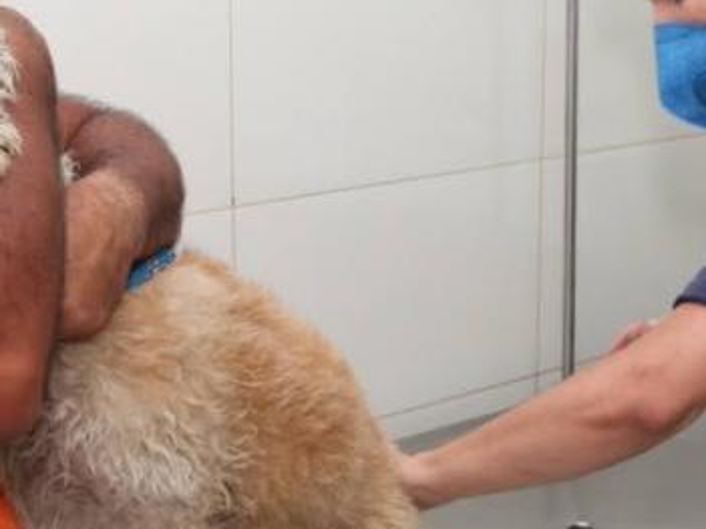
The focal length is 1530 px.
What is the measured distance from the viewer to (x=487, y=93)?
252 centimetres

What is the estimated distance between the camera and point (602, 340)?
2.84 m

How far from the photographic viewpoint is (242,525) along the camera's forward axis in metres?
1.50

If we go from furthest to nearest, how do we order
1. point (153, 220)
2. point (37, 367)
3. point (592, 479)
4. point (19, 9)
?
point (592, 479) > point (19, 9) > point (153, 220) > point (37, 367)

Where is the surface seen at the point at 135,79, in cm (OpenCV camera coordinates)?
(-29, -25, 202)

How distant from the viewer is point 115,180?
4.33 feet

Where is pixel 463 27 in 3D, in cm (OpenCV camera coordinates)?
(18, -38, 246)

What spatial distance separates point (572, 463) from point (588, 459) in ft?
0.07

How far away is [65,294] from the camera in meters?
1.23

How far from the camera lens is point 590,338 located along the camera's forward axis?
2822mm

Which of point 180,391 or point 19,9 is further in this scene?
point 19,9

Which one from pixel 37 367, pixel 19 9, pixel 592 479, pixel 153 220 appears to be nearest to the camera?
pixel 37 367

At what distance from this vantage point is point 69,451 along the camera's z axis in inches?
54.1

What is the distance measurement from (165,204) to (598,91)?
4.92ft

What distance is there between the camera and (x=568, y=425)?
1.49 meters

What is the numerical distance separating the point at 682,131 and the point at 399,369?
31.5 inches

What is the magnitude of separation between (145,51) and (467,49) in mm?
643

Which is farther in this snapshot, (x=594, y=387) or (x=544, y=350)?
(x=544, y=350)

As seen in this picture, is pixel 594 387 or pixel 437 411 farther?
pixel 437 411

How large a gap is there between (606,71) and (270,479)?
145 cm

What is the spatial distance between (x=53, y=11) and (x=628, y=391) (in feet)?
3.00

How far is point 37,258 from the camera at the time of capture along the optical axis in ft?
3.44

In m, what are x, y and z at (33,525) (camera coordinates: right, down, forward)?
(-0.30, 0.25, 1.44)
